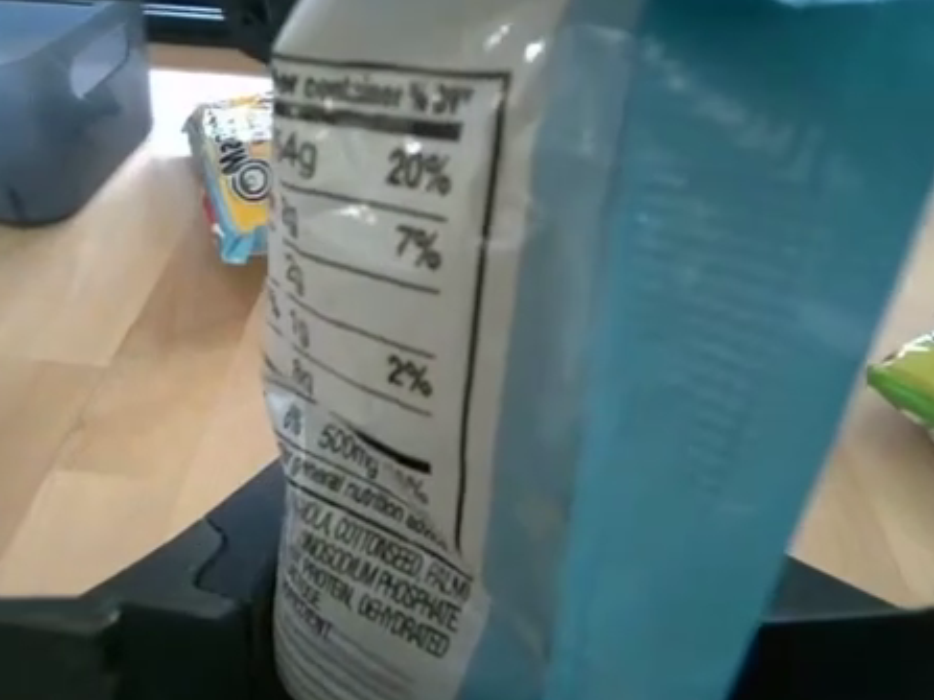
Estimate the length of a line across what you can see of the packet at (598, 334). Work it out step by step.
Actual size: about 4.6 cm
Edge pixels: (268, 332), (870, 336)
Size in the image = sqrt((870 - 268)^2 + (336 - 332)^2) = 602 px
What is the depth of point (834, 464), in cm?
24.4
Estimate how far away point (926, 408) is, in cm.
23.0
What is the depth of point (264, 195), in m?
0.306
